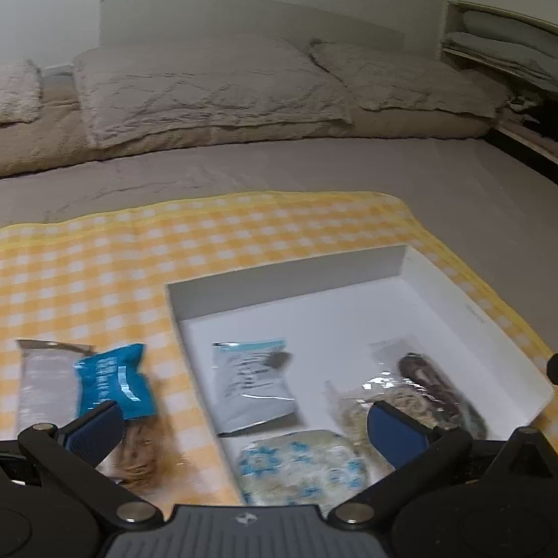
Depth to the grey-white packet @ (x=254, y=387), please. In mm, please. 295mm
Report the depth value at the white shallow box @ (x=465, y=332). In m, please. 0.376m
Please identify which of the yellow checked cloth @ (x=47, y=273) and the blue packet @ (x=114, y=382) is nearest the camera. The blue packet
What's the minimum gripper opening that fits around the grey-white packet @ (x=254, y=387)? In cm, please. 6.3cm
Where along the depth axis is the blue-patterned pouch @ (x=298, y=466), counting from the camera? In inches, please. 9.1in
